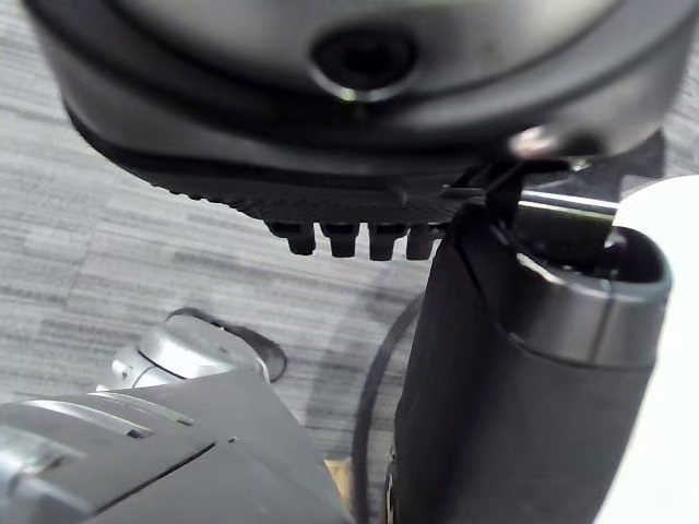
is the camera less than 160 mm away from point column 123, row 503
[A] Yes
[B] No
-> [A] Yes
is the camera less than 30 mm away from point column 533, row 200
[A] Yes
[B] No
-> [B] No
is the camera less than 90 mm away from point column 632, row 393
[A] No
[B] Yes
-> [B] Yes
